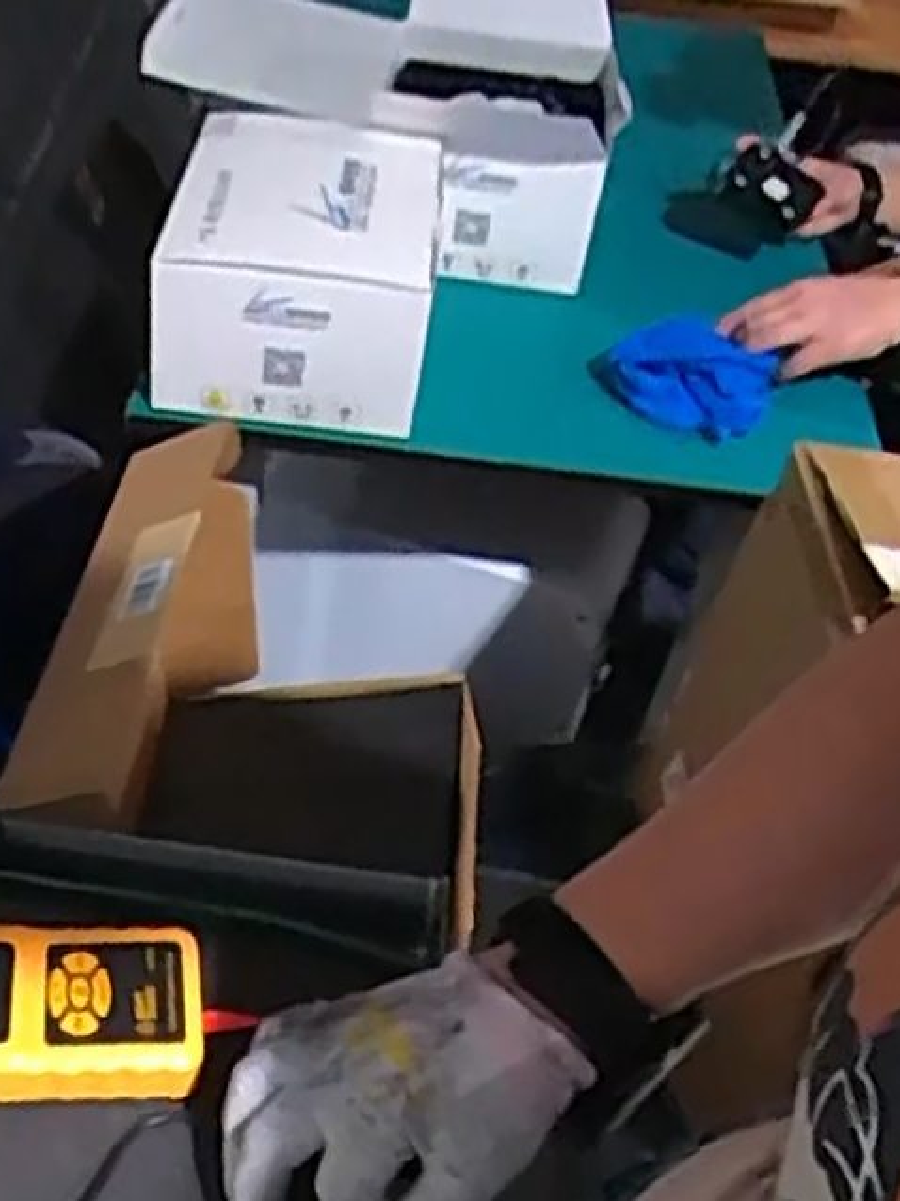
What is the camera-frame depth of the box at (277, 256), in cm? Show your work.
Opposite edges: (289, 116), (289, 428)
True size parallel to the image plane ≈ 24.9 cm
Size in pixels = 428 - 116 = 312 px
Focal length ≈ 1380 px
Depth = focal length * true size / size in pixels = 1380 * 24.9 / 312 = 110.1 cm
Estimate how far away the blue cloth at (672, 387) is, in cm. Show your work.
Opposite edges: (612, 346), (761, 420)
True size parallel to the image plane ≈ 13.2 cm
Size in pixels = sqrt((761 - 612)^2 + (420 - 346)^2) = 166 px
Depth = focal length * true size / size in pixels = 1380 * 13.2 / 166 = 109.7 cm
